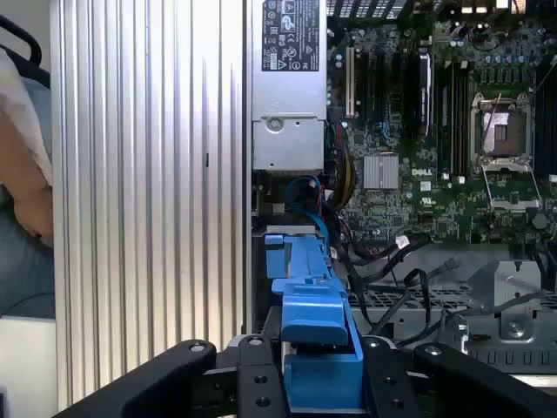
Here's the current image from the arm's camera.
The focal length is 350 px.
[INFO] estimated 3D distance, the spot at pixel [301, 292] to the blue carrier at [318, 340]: 2.6 cm
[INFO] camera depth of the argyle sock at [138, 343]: No argyle sock in this image
